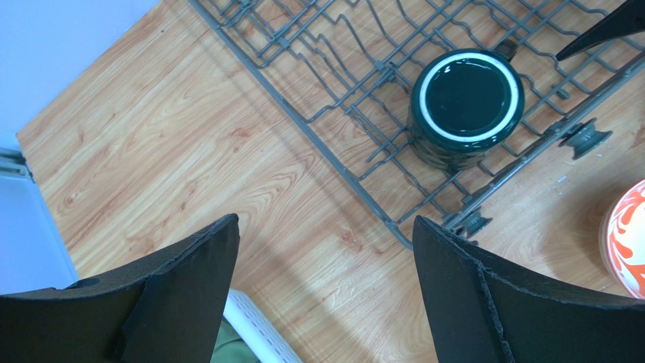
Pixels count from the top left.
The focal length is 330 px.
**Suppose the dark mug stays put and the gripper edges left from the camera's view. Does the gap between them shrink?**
No

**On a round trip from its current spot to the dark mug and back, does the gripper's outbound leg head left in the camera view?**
No

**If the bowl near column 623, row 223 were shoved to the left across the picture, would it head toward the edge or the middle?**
The middle

